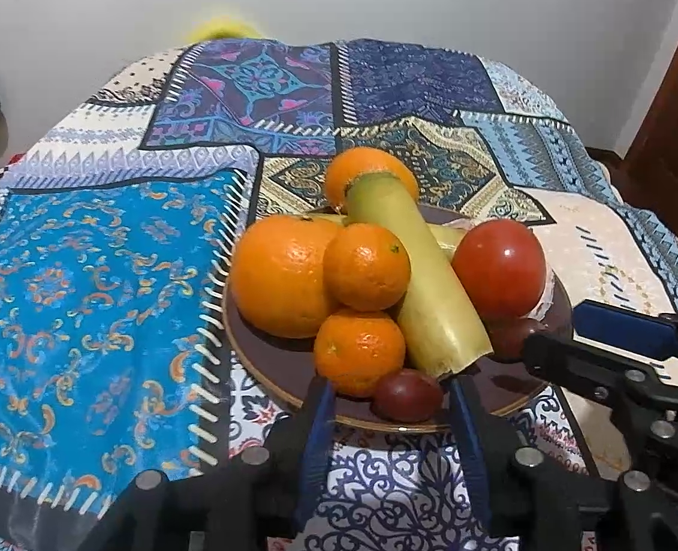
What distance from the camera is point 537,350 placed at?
4.71 inches

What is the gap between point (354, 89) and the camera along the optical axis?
41.2 centimetres

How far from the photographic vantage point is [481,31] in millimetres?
1080

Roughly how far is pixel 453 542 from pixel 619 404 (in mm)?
93

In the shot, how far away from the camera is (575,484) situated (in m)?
0.059

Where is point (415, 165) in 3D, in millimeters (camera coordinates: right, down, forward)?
(69, -102, 327)

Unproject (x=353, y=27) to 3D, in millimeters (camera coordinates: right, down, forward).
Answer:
(16, -821, 1027)

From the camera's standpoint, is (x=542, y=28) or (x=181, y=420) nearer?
(x=181, y=420)

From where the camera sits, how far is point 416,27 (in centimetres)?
105.1

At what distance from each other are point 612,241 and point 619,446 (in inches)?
7.27

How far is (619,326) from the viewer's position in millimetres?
127

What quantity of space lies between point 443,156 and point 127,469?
13.74 inches

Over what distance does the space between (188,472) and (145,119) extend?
0.328 meters

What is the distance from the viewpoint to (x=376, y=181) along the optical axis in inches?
7.03

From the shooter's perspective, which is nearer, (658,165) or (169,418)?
(169,418)

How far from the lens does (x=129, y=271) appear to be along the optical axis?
20.6 centimetres

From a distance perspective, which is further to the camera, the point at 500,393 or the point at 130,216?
the point at 130,216

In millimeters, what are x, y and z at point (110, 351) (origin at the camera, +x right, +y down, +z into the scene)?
(-123, 37, 166)

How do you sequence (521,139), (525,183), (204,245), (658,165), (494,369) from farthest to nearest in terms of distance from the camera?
(658,165) > (521,139) > (525,183) > (204,245) > (494,369)

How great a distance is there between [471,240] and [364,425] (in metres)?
0.095

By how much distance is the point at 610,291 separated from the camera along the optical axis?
21.8cm

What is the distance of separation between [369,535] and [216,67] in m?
0.456

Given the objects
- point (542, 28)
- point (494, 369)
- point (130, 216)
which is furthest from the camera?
point (542, 28)
